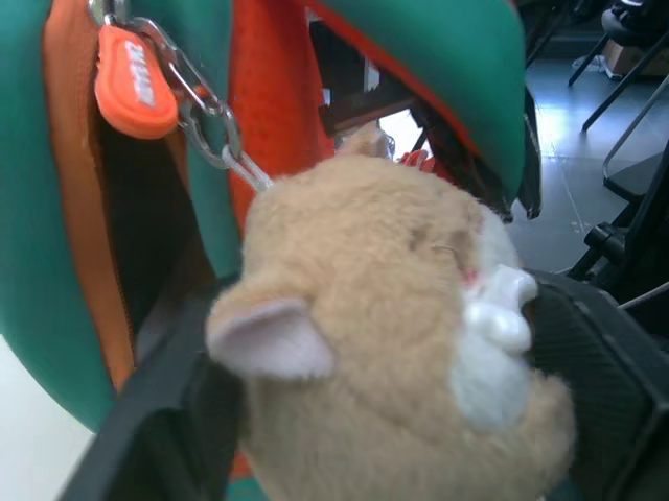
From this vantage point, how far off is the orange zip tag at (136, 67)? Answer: about 3.1 inches
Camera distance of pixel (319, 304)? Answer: about 2.5 inches
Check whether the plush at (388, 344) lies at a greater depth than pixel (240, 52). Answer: no
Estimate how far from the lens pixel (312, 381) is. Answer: about 2.4 inches
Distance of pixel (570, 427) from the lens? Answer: about 2.6 inches
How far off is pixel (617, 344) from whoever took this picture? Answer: about 2.5 inches
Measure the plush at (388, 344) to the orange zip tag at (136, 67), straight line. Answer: about 2.8 inches
